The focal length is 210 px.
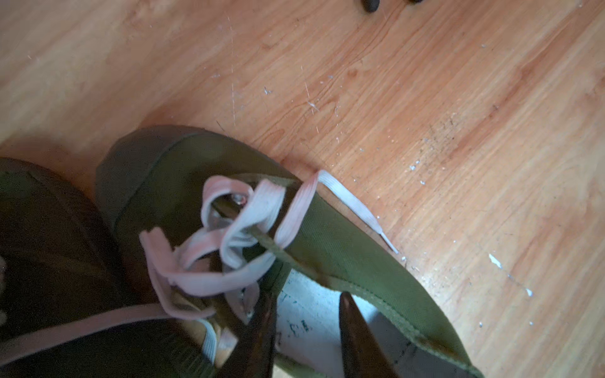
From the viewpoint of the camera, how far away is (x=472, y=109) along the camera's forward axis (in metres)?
0.190

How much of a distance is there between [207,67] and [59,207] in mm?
147

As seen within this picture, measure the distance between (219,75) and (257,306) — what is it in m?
0.186

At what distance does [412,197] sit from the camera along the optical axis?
0.179 m

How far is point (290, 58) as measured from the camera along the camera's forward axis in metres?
0.195

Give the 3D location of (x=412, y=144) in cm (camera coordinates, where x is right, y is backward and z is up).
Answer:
(9.3, -18.5, 3.2)

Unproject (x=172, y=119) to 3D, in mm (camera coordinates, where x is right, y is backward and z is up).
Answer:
(-118, -187, 53)

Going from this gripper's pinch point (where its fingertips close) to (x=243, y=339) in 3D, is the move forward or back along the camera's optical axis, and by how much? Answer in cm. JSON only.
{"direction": "back", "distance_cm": 2.8}

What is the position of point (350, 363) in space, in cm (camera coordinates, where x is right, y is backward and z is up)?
(1.5, -7.0, -5.5)

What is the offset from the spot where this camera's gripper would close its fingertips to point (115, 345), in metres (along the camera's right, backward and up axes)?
(-0.107, -0.024, -0.035)

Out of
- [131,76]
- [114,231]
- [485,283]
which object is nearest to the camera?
[114,231]

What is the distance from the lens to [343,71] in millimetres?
194

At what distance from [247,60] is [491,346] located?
301 mm

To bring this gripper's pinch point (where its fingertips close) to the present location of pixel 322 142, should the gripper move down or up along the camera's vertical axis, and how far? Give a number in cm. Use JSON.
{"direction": "up", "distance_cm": 8.3}

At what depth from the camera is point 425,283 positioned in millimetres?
170

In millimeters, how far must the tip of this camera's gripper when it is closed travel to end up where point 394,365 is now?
103

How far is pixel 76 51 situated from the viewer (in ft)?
0.642

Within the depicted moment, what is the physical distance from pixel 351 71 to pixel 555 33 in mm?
198

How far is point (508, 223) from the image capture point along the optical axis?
0.580 ft

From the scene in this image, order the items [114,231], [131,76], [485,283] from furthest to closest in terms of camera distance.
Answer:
[131,76]
[485,283]
[114,231]

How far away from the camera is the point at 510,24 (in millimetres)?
201

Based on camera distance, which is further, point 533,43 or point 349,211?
point 533,43

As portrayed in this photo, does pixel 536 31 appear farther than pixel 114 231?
Yes

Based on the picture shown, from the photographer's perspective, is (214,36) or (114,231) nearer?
(114,231)

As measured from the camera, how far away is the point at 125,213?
137 mm

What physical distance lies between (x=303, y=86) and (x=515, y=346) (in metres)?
0.261

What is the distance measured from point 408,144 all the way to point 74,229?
0.255m
